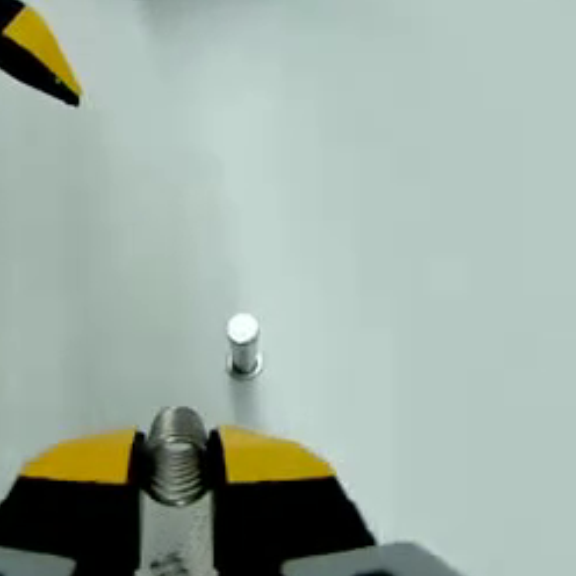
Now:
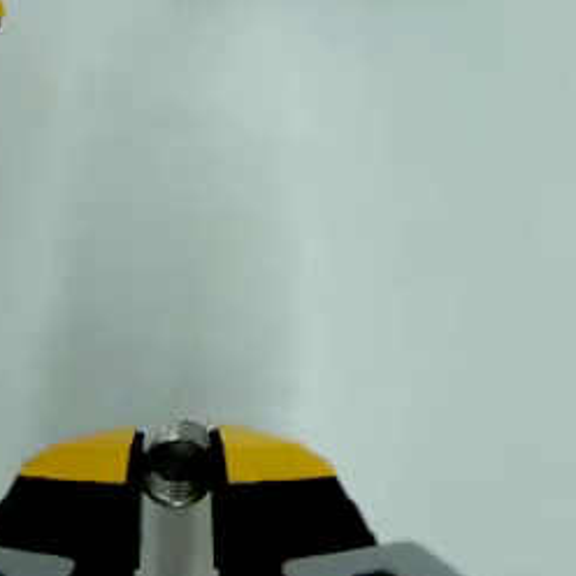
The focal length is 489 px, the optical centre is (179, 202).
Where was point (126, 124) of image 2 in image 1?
[146, 157]
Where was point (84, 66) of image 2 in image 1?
[103, 122]
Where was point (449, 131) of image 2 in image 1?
[386, 114]
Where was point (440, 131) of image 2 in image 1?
[379, 116]
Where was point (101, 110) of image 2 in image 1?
[124, 151]
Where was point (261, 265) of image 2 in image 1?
[267, 233]
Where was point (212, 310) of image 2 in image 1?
[239, 270]
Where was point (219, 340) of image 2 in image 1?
[249, 290]
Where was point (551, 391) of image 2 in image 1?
[515, 280]
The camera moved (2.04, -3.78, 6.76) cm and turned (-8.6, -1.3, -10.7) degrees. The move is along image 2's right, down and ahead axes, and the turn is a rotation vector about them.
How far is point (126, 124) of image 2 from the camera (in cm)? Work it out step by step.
In image 1: (146, 157)
Lens distortion: small
Without the rotation = (146, 157) rotated by (8.6, 1.3, 10.7) degrees = (172, 77)
Shift in y = 77 − 124 = -47 px
Pixels from centre = 77 − 202 = -125 px
Depth = (focal length × move down − pixels from centre × move ahead) ÷ shift = (489 × (-3.78) − (-125) × 6.76) ÷ (-47) = (-1848.42 − (-845)) ÷ (-47) = -1003.42 ÷ (-47) = 21.3 cm
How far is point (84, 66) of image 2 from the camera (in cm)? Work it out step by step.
In image 1: (103, 122)
Lens distortion: too large to triangulate
Depth by eye ≈ 23.9 cm
